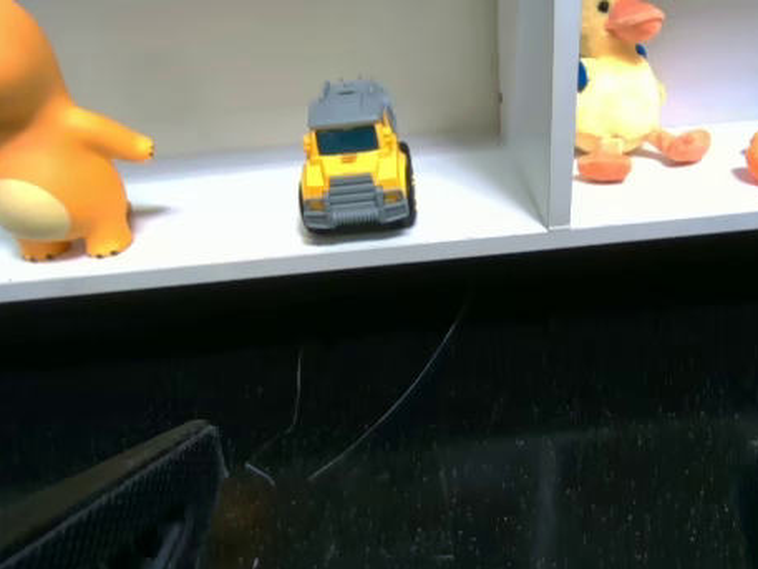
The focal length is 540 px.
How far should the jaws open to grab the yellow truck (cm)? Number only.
5.7
